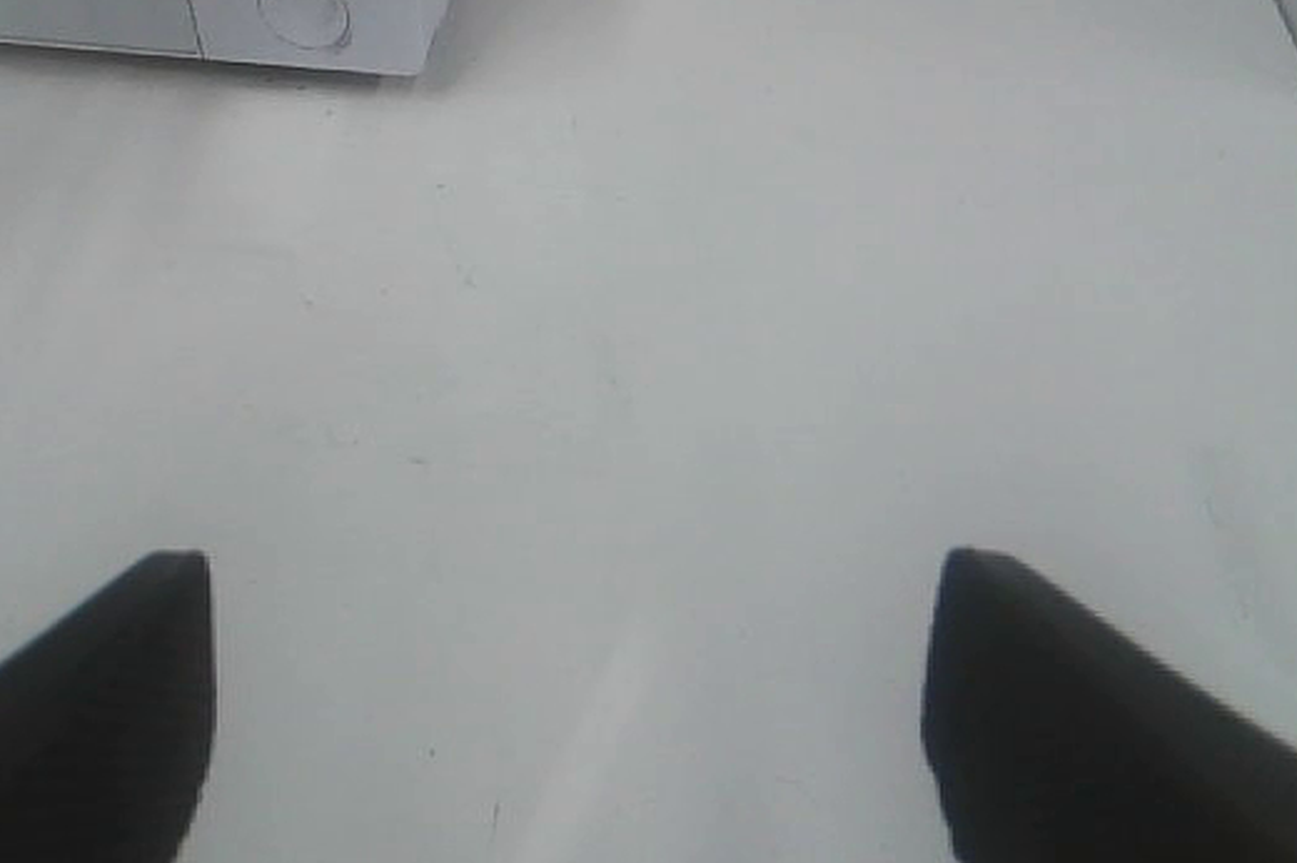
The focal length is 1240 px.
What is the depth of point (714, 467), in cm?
42.0
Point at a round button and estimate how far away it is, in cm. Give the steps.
Pixel: (303, 8)
Endpoints: (260, 12), (347, 12)
Size in the image = 347 - 260 = 87 px
Real size: about 3.5 cm
Distance = focal length * real size / size in the image = 1240 * 3.5 / 87 = 49.9 cm
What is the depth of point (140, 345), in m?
0.447
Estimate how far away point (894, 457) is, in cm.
42.5
